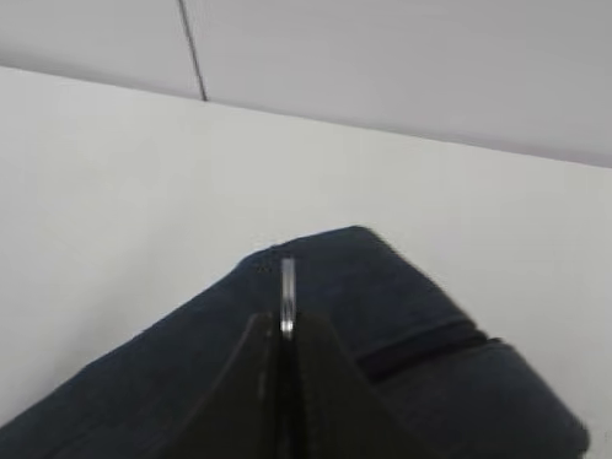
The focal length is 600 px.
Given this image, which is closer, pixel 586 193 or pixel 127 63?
pixel 586 193

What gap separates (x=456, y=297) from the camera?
40.1 cm

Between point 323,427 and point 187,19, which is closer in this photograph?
point 323,427

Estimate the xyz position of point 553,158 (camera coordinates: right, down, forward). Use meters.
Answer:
(0.201, -0.057, 0.498)

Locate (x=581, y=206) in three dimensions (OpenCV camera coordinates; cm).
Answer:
(19.9, -1.6, 44.3)

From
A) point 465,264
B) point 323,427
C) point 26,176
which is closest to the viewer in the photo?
point 323,427

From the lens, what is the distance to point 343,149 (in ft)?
1.696

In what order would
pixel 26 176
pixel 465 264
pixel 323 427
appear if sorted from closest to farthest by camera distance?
1. pixel 323 427
2. pixel 465 264
3. pixel 26 176

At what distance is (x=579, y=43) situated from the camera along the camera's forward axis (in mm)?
425

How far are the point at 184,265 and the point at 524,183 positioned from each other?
26.5 cm

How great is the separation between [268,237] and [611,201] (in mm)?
250

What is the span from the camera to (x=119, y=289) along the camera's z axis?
0.441 metres

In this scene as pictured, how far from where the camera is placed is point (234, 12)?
510 mm

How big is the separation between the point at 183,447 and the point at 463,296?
1.140 feet

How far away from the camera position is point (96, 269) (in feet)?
1.499

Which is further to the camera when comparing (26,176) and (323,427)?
(26,176)

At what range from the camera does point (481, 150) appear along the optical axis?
49.7 cm

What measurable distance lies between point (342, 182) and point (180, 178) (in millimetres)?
140

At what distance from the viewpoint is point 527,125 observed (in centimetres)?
48.7

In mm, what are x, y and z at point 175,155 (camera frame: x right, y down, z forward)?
(-117, -67, 537)

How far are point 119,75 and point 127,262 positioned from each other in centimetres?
26.6

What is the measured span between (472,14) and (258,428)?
420mm

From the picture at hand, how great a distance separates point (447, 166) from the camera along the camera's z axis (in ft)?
1.601
